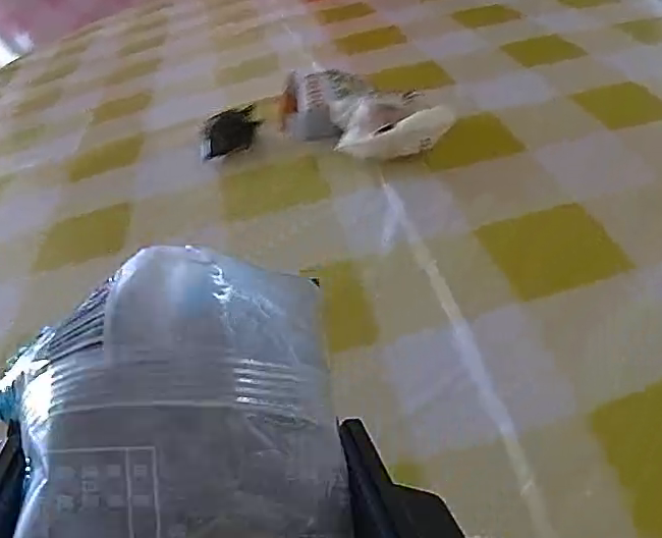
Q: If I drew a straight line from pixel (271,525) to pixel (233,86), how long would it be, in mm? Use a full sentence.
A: As the crow flies, pixel (271,525) to pixel (233,86) is 463 millimetres.
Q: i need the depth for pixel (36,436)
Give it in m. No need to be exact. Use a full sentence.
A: Pixel (36,436) lies at roughly 0.09 metres from the camera.
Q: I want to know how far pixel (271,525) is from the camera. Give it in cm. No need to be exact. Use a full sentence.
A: Looking through the camera, pixel (271,525) is about 9 centimetres away.
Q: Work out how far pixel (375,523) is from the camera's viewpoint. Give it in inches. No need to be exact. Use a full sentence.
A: The camera sees pixel (375,523) at a depth of 3 inches.
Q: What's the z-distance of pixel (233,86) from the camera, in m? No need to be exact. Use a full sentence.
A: The distance between the lens and pixel (233,86) is 0.50 metres.
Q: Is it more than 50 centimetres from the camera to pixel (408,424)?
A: No
